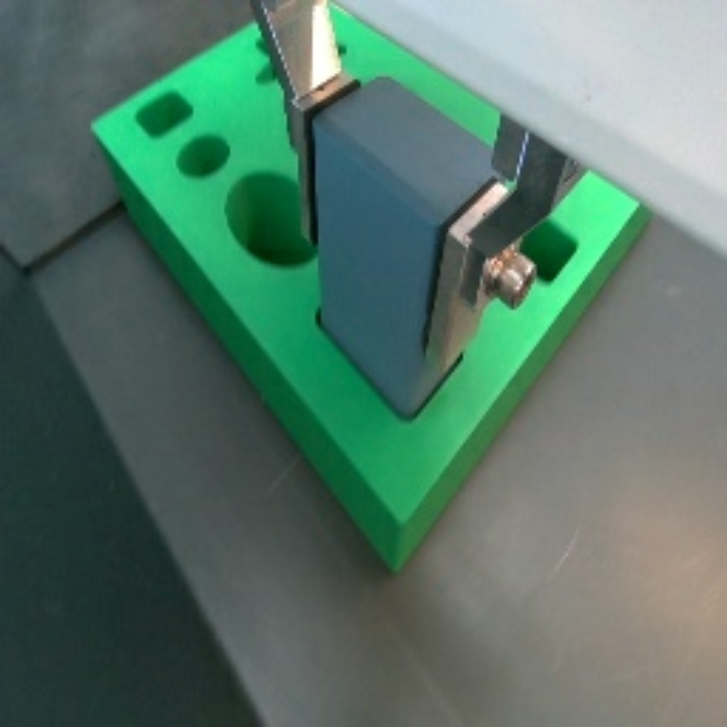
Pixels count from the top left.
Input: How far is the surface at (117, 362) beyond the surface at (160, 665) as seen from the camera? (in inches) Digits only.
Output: 2.5
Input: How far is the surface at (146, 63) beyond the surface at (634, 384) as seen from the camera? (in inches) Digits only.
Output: 2.4
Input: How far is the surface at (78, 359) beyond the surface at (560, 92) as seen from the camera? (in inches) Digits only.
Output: 6.7
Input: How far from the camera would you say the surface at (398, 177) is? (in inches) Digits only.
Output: 4.5
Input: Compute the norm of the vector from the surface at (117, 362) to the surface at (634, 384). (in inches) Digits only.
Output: 10.4
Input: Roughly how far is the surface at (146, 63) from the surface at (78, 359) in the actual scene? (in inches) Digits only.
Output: 5.9
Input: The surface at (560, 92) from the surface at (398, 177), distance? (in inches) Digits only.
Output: 2.1
